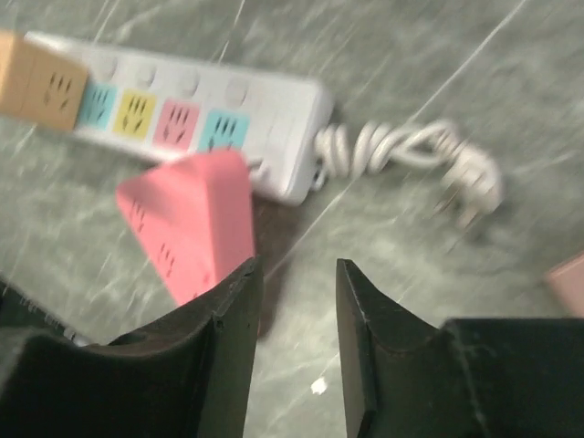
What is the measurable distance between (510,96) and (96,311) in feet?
1.165

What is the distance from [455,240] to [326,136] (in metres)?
0.101

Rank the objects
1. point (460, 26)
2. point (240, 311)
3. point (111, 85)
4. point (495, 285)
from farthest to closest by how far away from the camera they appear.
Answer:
point (111, 85), point (460, 26), point (495, 285), point (240, 311)

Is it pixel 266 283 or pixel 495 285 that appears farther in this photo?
pixel 266 283

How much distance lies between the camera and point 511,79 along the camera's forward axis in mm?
229

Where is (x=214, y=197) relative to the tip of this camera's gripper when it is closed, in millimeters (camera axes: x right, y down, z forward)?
(-45, -30, 67)

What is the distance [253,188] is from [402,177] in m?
0.097

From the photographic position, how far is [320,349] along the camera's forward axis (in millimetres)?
263

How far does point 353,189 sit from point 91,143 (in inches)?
9.81

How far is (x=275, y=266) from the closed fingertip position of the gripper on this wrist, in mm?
134

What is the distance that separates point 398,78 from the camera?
0.843 feet

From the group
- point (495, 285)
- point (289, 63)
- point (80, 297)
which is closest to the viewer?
point (495, 285)

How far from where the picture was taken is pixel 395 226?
0.250m

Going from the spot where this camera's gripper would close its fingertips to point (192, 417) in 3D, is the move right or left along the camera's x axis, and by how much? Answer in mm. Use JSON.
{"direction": "left", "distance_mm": 20}

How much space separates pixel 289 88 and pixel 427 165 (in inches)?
3.94

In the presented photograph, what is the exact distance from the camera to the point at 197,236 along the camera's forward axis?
233 mm

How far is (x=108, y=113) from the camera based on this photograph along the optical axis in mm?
319

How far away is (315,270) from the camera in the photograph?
0.270 metres

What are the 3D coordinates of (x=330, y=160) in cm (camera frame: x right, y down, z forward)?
(2.4, -3.6, 24.2)

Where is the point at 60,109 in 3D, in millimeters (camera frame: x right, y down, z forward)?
(-178, -84, 315)

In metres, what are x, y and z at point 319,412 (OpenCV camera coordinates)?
(0.019, 0.128, 0.260)

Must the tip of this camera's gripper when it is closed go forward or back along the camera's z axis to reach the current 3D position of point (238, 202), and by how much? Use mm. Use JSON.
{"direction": "forward", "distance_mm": 78}

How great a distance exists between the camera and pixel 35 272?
382 millimetres

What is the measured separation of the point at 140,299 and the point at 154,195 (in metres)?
0.113

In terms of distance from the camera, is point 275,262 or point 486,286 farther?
point 275,262

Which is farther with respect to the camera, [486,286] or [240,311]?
[486,286]

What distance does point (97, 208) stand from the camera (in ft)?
1.171
